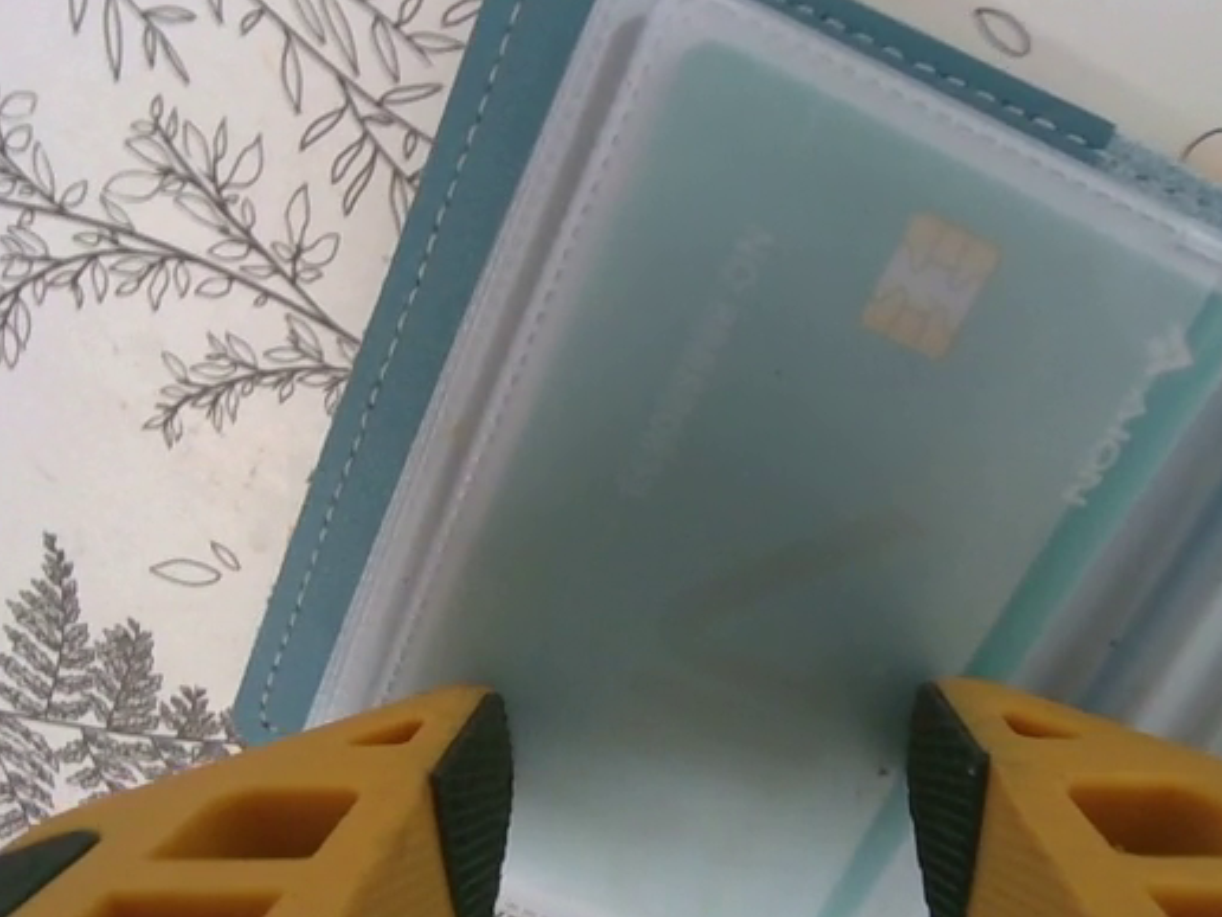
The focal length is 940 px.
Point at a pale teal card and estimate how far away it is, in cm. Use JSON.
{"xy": [941, 276], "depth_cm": 8.3}
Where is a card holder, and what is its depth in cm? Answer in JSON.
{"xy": [455, 276], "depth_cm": 9.7}
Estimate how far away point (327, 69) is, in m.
0.10
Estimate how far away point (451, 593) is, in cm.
10.0
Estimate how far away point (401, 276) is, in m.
0.10
